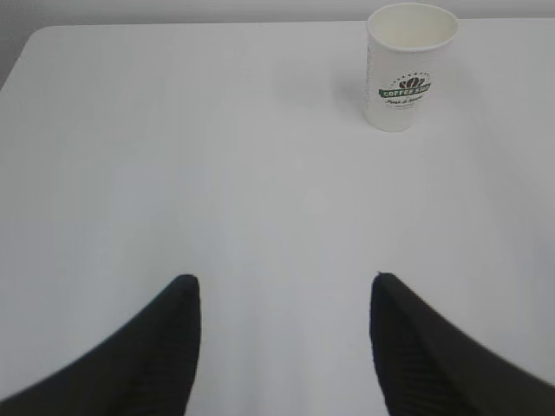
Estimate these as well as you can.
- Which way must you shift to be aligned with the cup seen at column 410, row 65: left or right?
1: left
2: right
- 2
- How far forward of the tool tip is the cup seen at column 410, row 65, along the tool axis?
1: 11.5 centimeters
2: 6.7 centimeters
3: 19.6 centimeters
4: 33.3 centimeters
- 4
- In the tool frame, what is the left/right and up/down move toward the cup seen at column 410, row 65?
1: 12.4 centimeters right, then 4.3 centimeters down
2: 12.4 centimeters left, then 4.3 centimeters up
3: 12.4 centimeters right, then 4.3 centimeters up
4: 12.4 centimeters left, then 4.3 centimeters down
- 3
